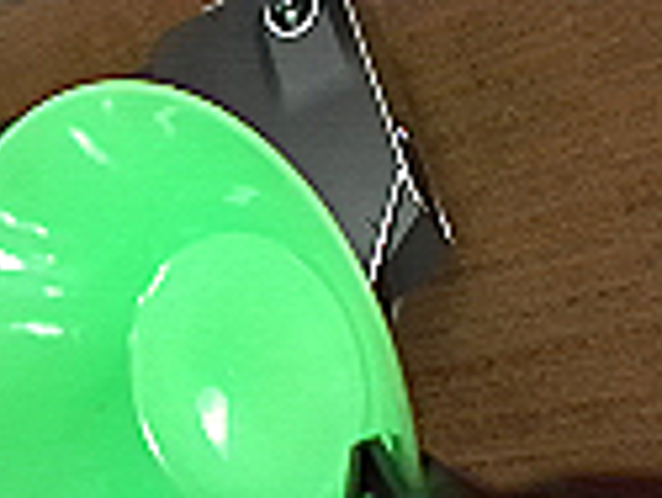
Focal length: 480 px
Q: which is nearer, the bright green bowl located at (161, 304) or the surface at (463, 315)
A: Looking at the bright green bowl located at (161, 304) and the surface at (463, 315), the camera sits closer to the bright green bowl located at (161, 304).
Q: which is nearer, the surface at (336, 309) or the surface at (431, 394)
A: Looking at the surface at (336, 309) and the surface at (431, 394), the camera sits closer to the surface at (336, 309).
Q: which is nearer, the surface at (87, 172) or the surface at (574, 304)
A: Looking at the surface at (87, 172) and the surface at (574, 304), the camera sits closer to the surface at (87, 172).
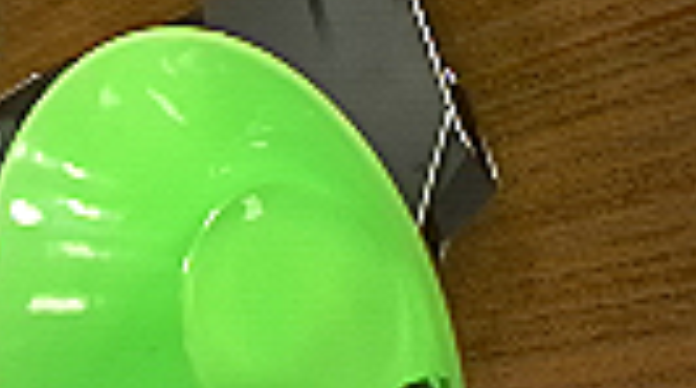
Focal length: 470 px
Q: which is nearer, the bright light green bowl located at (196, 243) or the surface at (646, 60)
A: Looking at the bright light green bowl located at (196, 243) and the surface at (646, 60), the camera sits closer to the bright light green bowl located at (196, 243).
